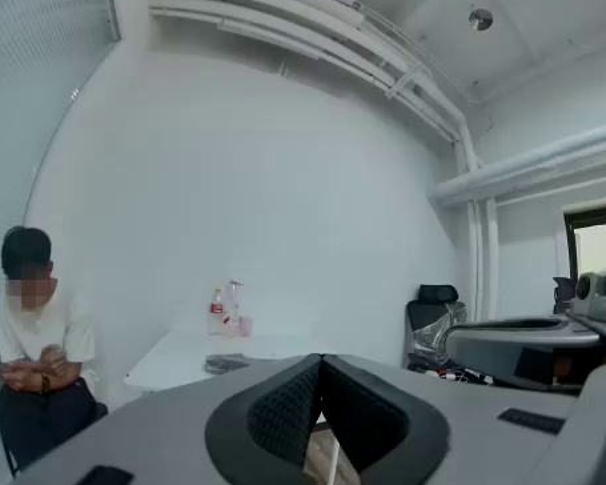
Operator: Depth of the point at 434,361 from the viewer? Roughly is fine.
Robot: 4 feet
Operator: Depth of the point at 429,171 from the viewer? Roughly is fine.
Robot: 7 feet
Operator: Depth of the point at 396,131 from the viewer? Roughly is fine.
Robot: 6 feet
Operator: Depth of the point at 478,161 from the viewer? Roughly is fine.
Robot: 5 feet
